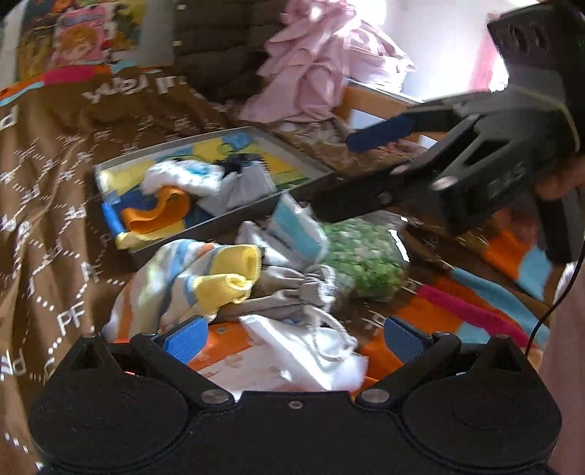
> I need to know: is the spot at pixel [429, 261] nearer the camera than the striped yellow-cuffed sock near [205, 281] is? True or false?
false
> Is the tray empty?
No, there are several cloth items in the tray.
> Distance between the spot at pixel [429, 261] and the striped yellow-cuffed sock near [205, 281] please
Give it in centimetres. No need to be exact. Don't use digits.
thirty centimetres
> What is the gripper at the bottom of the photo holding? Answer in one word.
Nothing
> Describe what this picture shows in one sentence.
A black gripper with blue pads is open in front of a pile of crumpled cloth items and a tray of more cloth items, with another black robot arm reaching in from the right.
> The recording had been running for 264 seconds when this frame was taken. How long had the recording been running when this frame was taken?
It had been running for 264 seconds.
